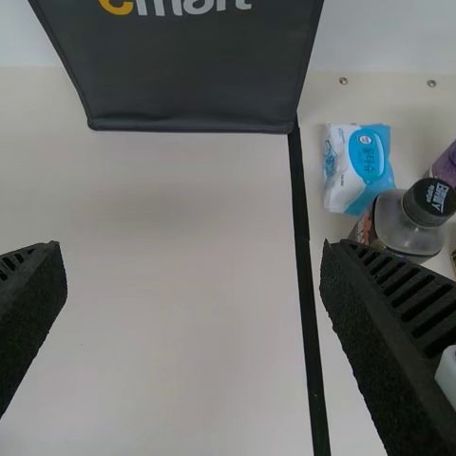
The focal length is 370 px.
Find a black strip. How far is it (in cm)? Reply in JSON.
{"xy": [298, 185], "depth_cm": 51.0}
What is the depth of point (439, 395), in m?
0.06
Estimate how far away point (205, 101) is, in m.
0.50
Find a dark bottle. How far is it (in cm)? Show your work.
Pixel: (402, 223)
Edge pixels: (373, 201), (443, 226)
Size in the image = sqrt((443 - 373)^2 + (226 - 201)^2) = 74 px
Actual size: about 6.6 cm
Depth = focal length * actual size / size in the image = 370 * 6.6 / 74 = 33.0 cm
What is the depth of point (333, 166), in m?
0.48
